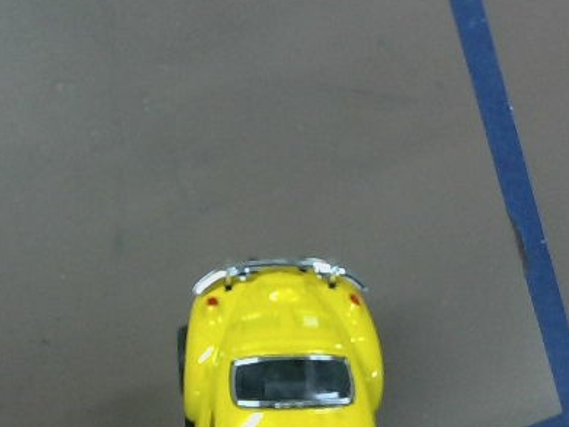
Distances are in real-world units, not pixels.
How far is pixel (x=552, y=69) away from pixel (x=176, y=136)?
about 4.8 inches

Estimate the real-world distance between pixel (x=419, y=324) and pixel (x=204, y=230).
about 3.0 inches

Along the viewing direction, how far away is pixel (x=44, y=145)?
about 7.9 inches

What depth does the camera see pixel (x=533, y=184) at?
about 8.8 inches

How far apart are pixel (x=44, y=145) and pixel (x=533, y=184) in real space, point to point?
about 6.1 inches

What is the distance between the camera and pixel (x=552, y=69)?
about 8.7 inches

